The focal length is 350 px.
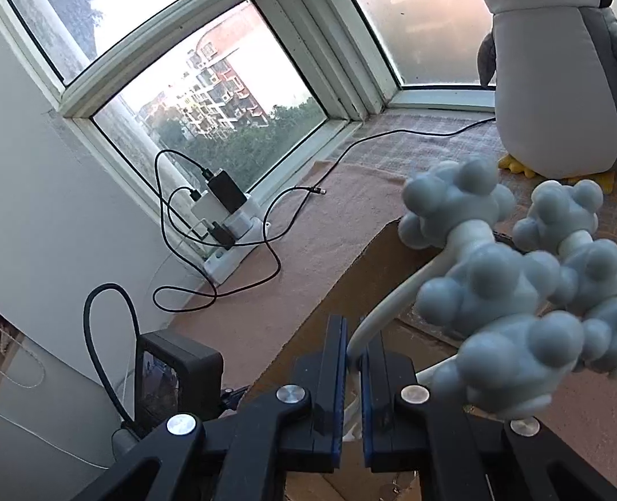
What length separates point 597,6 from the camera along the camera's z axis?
0.576ft

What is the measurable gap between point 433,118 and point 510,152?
0.215m

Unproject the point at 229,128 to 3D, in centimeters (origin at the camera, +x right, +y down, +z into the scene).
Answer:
(-14.9, -21.8, 60.8)

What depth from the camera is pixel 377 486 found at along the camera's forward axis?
0.238 meters

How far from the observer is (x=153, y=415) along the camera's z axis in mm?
223

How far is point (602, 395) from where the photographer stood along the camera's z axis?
18.0cm

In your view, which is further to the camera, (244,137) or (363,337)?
(244,137)

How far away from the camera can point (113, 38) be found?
0.446 metres

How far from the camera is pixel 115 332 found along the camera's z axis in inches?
20.51

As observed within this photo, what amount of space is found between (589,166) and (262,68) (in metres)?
0.563

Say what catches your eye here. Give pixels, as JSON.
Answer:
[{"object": "massager", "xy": [499, 287]}]

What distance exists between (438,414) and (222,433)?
0.049 meters

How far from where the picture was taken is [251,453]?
6.2 cm

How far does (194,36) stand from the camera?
1.689ft

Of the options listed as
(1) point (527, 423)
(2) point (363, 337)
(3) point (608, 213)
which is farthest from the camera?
(3) point (608, 213)

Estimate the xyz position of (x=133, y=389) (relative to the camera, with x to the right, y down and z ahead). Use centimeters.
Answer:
(-30.1, 23.4, 51.3)

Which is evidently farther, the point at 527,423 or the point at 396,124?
the point at 396,124

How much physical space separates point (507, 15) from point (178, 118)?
0.519 metres
